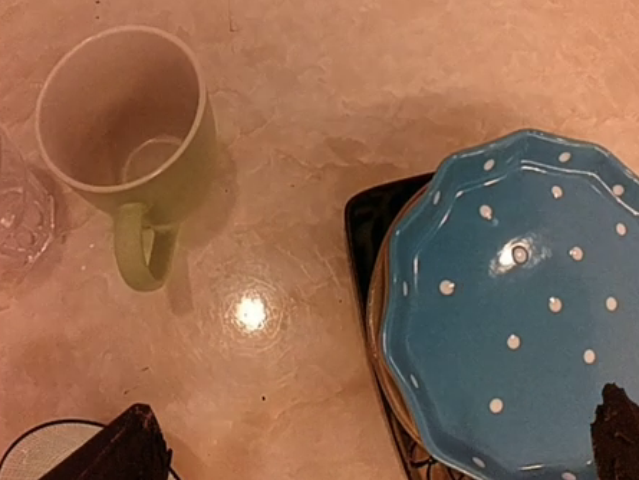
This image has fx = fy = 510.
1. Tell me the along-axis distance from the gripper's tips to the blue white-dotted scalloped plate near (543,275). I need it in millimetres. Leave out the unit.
145
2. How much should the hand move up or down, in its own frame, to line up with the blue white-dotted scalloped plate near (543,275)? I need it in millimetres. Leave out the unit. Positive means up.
-69
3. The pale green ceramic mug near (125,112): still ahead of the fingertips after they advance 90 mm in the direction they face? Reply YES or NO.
YES.
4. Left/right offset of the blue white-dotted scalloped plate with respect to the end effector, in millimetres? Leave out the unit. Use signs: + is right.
91
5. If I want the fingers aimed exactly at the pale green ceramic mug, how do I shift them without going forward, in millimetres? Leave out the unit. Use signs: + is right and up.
(-138, 7)
